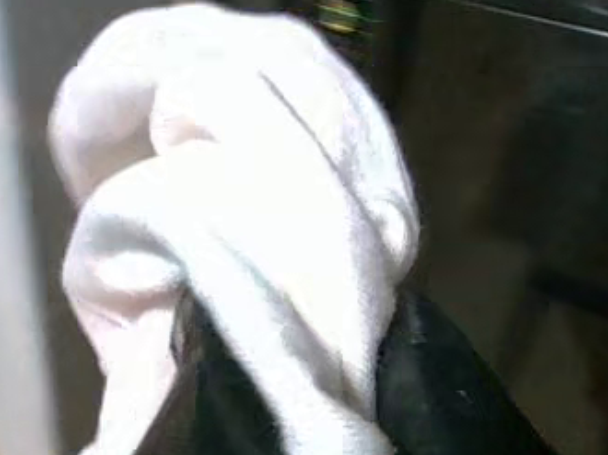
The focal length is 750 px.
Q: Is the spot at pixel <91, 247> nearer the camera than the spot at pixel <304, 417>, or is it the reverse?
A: spot at pixel <304, 417>
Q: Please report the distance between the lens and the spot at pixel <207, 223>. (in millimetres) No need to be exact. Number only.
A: 78
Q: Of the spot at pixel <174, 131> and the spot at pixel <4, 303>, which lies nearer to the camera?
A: spot at pixel <174, 131>
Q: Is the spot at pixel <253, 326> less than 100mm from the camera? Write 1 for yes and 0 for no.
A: 1
